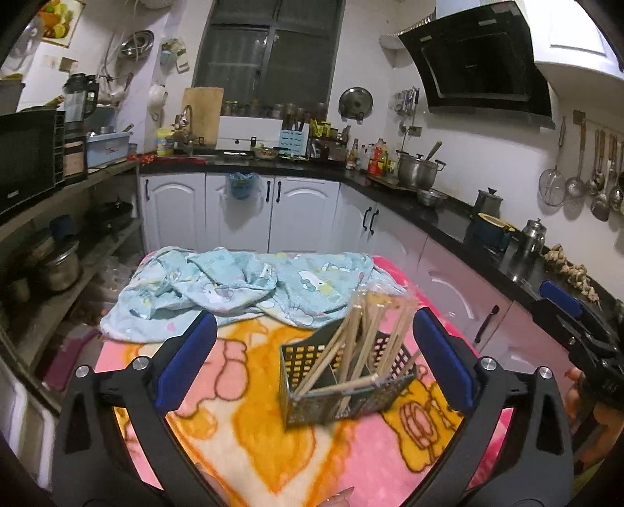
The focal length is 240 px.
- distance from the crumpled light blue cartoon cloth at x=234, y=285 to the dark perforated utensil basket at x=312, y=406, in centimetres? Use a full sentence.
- The straight-line distance between the crumpled light blue cartoon cloth at x=234, y=285 and the dark perforated utensil basket at x=312, y=406 is 31.6 centimetres.
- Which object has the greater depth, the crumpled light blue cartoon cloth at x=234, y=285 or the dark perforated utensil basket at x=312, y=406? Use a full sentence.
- Comparing the crumpled light blue cartoon cloth at x=234, y=285 with the dark perforated utensil basket at x=312, y=406, the object at greater depth is the crumpled light blue cartoon cloth.
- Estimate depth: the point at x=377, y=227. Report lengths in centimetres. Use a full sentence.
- The point at x=377, y=227 has a depth from the camera of 109.4 centimetres.
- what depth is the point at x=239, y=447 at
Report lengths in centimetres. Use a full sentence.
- The distance between the lens and the point at x=239, y=447 is 23.4 centimetres.
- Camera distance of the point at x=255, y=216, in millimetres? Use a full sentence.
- The point at x=255, y=216 has a depth from the camera of 1435 millimetres.
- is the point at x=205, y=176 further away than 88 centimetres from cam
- yes
